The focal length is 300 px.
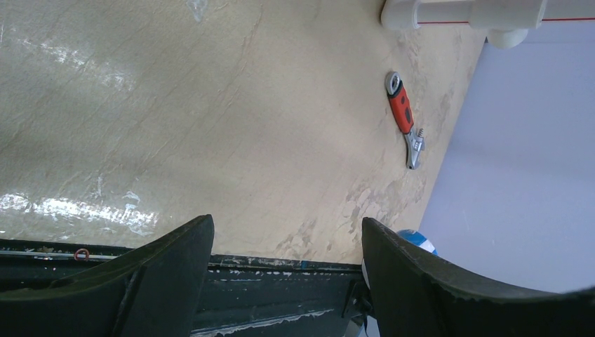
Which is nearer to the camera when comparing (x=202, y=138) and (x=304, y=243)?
(x=202, y=138)

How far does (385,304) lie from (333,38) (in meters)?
0.305

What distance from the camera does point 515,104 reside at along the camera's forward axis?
2.712ft

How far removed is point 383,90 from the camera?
0.462 m

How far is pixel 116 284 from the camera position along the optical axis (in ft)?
0.226

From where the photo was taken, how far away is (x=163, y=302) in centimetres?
9.2

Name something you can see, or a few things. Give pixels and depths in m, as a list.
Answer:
- red-handled wrench (401, 113): 0.501 m

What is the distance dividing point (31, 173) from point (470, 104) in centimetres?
99.8

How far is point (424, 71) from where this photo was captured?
0.567m

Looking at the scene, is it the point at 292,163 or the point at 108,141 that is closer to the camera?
the point at 108,141

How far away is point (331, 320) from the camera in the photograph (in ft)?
1.680

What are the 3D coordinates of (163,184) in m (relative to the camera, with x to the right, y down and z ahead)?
(-0.105, 0.012, 0.230)

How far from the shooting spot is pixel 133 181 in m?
0.212

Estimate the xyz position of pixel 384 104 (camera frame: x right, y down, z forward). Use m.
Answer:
(0.131, -0.102, 0.474)

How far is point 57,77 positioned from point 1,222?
0.084m

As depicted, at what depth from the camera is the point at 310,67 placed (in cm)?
32.2

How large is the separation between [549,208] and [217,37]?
83.9 centimetres

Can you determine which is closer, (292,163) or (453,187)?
(292,163)
